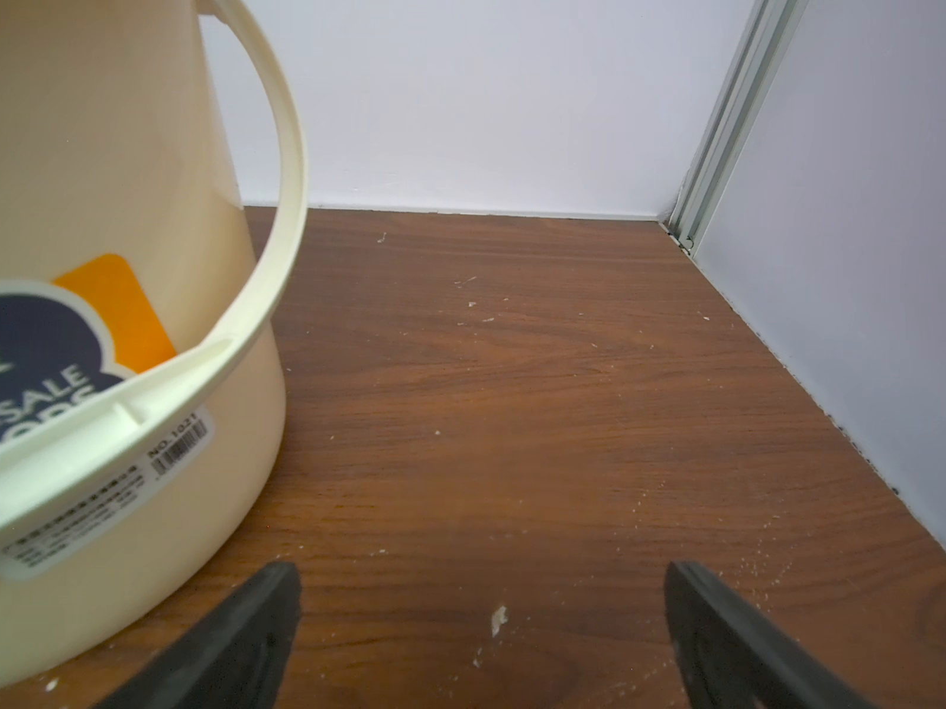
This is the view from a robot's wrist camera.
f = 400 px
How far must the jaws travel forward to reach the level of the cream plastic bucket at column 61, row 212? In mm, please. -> 26 mm
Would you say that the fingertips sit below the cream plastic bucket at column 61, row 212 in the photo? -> yes
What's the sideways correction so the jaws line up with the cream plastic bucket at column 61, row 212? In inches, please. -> left: 3.5 in
